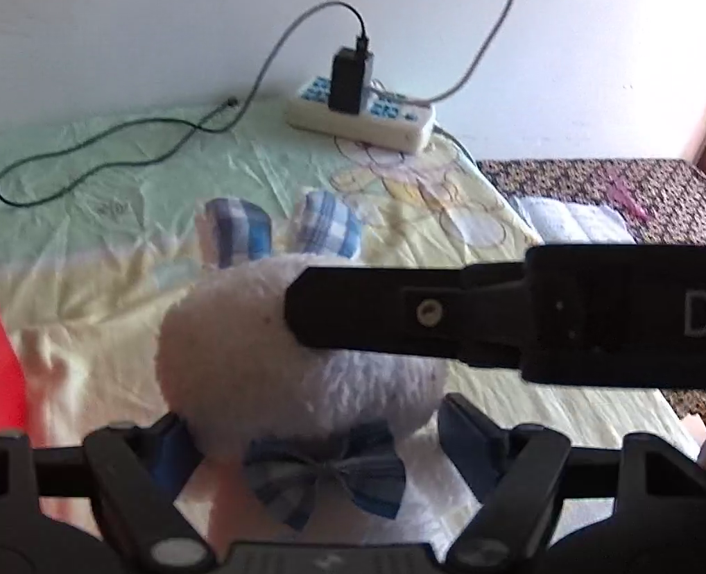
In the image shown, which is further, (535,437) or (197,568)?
(535,437)

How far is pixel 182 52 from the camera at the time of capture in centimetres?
53.7

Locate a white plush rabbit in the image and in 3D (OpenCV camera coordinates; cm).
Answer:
(261, 363), at (-1.9, 1.6, 10.8)

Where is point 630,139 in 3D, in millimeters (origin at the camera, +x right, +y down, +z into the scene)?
(583, -304, 942)

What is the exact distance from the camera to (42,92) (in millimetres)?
493

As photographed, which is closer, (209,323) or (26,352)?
(209,323)

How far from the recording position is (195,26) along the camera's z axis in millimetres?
521

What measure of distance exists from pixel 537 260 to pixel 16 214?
0.479 meters

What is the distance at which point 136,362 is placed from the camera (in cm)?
31.6

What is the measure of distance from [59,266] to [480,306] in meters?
0.379

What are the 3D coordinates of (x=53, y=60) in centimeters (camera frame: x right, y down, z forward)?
(-33.9, -25.7, 47.5)

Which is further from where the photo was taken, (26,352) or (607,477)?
(26,352)

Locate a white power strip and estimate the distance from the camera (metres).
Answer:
(358, 113), 0.540 metres

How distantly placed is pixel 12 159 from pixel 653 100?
3.641 feet

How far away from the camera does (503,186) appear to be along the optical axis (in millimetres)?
789

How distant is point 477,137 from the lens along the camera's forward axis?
2.630ft

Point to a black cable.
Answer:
(109,155)

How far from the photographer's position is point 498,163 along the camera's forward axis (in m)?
0.841

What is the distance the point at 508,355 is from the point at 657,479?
0.131 feet

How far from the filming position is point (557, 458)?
88 mm
